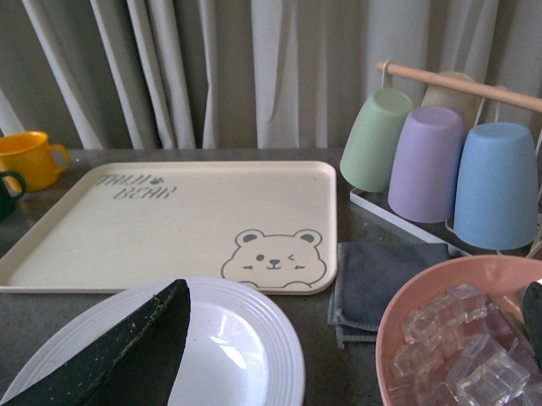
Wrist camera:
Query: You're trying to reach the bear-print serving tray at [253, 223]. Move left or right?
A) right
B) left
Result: B)
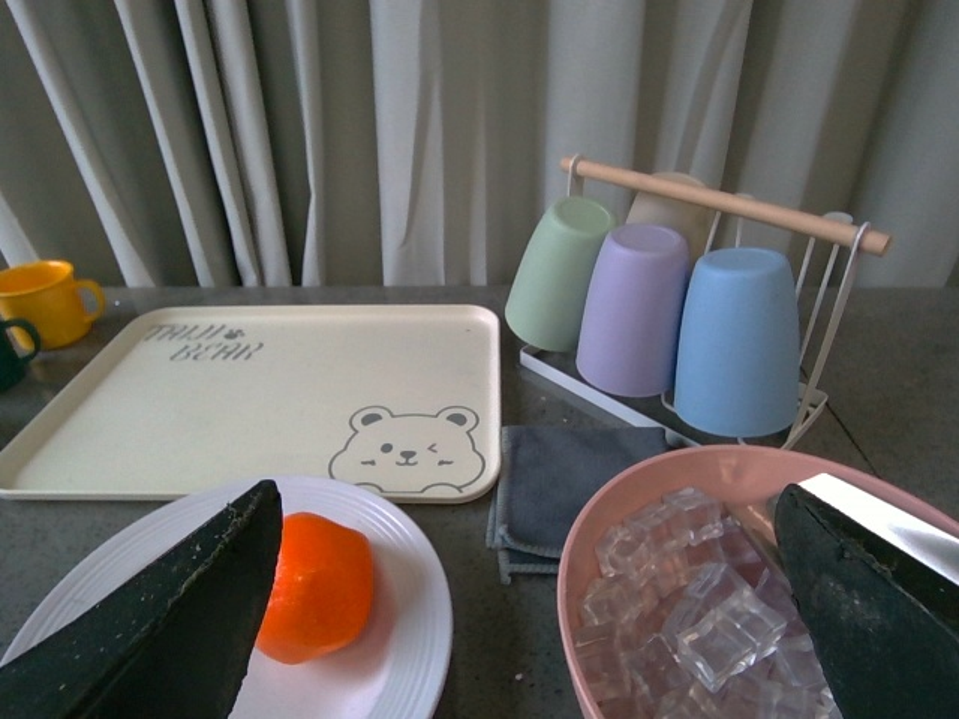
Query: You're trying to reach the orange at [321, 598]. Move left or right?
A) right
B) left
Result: B)
